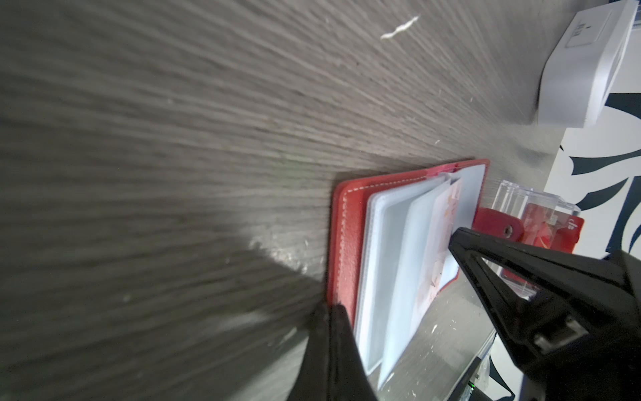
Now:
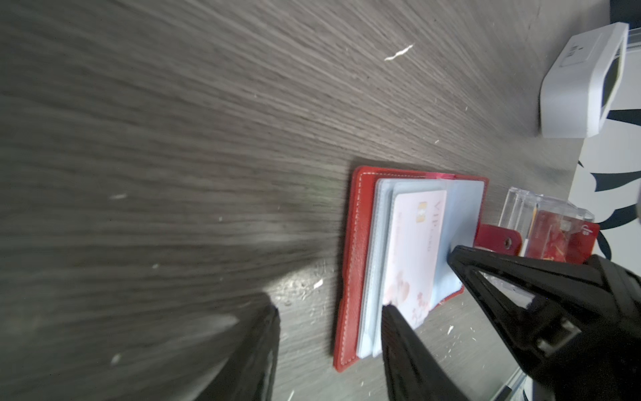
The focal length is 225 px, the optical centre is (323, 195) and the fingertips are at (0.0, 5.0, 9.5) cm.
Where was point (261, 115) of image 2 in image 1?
[186, 132]
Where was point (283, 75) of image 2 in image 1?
[222, 63]
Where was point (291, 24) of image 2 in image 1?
out of view
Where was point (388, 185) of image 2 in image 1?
[383, 202]
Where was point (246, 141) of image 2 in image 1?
[162, 175]
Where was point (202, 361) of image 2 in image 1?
out of view
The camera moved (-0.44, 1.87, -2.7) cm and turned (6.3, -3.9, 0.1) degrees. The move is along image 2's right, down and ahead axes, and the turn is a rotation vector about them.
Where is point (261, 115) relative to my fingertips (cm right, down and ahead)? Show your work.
In image 1: (186, 132)
Lens distortion: small
Corrected for the turn = (186, 132) rotated by (-6.3, 3.9, -0.1) degrees = (209, 160)
Parallax in x = 209 - 261 = -52 px
Pixels from centre = 209 - 323 = -114 px
Depth = (focal length * move right - pixels from centre * move ahead) / parallax = (225 * (-0.44) - (-114) * (-2.7)) / (-52) = (-99 - 307.8) / (-52) = -406.8 / (-52) = 7.8 cm
Right of the camera ~ -2.1 cm
Down from the camera ~ -2.6 cm
Offset = (right, down, depth) - fingertips = (-2.1, -2.6, 7.8) - (0.0, 5.0, 9.5) = (-2.1, -7.6, -1.7) cm
Between the fingers? no
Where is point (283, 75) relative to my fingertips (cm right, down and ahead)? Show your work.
In image 1: (222, 63)
Lens distortion: small
Corrected for the turn = (222, 63) rotated by (-6.3, 3.9, -0.1) degrees = (245, 97)
Parallax in x = 245 - 283 = -38 px
Pixels from centre = 245 - 323 = -78 px
Depth = (focal length * move right - pixels from centre * move ahead) / parallax = (225 * (-0.44) - (-78) * (-2.7)) / (-38) = (-99 - 210.6) / (-38) = -309.6 / (-38) = 8.1 cm
Right of the camera ~ -1.4 cm
Down from the camera ~ -4.1 cm
Offset = (right, down, depth) - fingertips = (-1.4, -4.1, 8.1) - (0.0, 5.0, 9.5) = (-1.4, -9.1, -1.4) cm
Between the fingers? no
